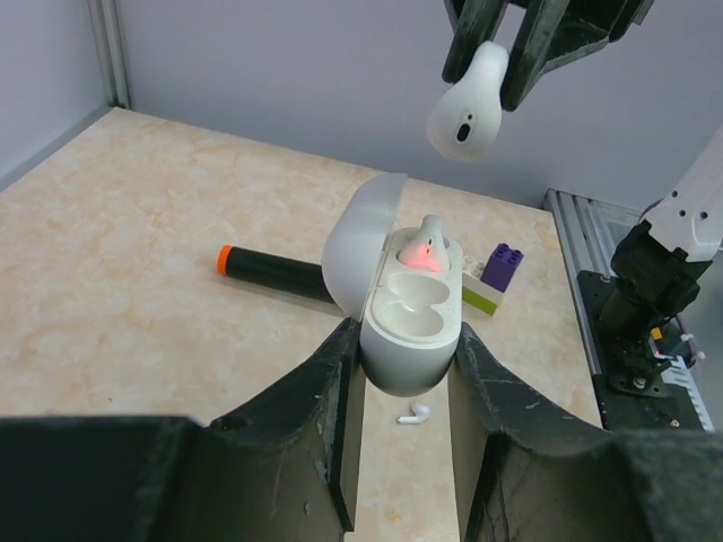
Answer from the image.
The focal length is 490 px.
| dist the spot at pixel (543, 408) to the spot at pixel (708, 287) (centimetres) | 77.1 |
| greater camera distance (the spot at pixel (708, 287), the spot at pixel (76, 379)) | spot at pixel (708, 287) |
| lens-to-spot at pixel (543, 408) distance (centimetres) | 8.0 |
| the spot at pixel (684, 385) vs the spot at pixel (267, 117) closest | spot at pixel (684, 385) |
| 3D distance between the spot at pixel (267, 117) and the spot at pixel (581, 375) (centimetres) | 61.6 |
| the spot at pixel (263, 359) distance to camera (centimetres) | 48.2 |
